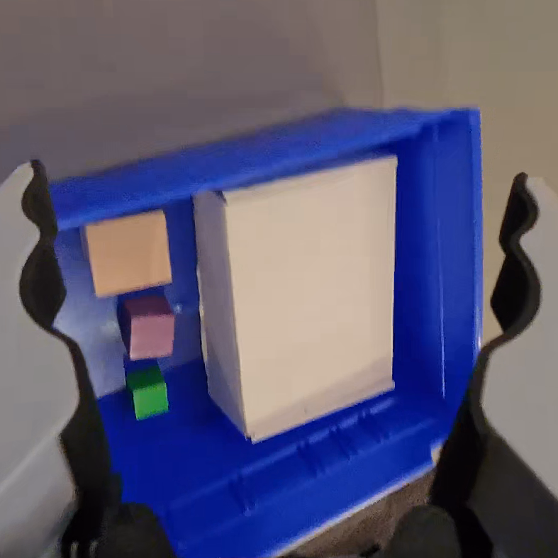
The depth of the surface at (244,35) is 12.0 in.
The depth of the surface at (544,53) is 15.9 in.
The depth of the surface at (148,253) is 11.4 in.
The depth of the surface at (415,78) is 14.4 in.
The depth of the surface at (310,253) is 12.3 in.
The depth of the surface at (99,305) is 13.1 in.
